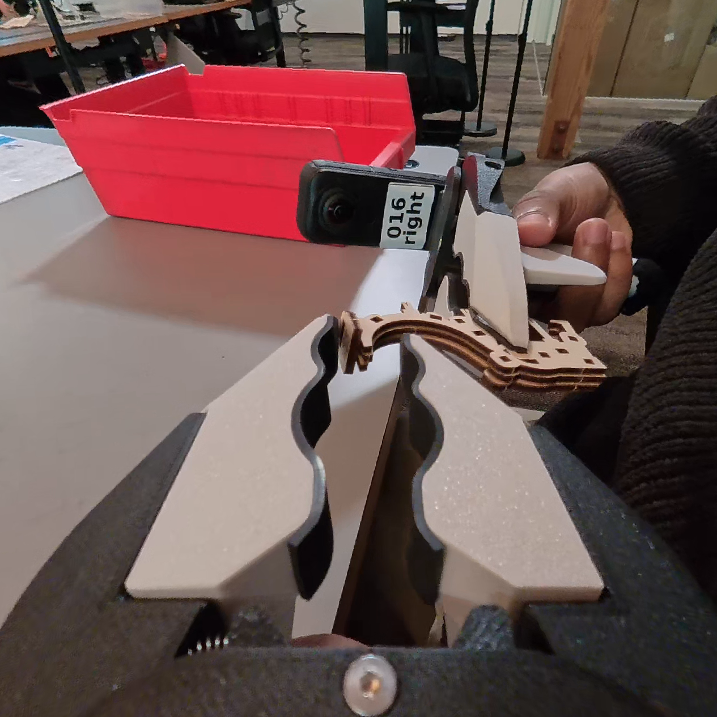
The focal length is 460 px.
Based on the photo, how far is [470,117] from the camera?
127.96 inches

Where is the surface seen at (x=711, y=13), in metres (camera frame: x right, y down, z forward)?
(2.558, -2.484, 3.289)

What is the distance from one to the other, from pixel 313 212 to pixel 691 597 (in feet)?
0.80

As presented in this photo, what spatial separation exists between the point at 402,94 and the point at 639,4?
13.517 ft

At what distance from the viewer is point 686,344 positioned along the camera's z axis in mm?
193

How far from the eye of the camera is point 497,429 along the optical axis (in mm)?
91

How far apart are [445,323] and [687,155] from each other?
0.741 ft

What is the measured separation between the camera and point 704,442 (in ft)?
0.54

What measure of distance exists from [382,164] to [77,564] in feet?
1.41

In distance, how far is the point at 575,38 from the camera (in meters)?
2.27

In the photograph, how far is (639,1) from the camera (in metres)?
3.31

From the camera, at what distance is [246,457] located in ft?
0.28

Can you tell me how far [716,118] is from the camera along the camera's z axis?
0.895ft

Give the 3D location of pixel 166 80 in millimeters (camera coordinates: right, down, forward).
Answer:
(-218, -315, 546)

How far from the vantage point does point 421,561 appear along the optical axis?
0.07 metres

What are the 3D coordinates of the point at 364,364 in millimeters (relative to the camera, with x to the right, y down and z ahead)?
(2, 2, 144)
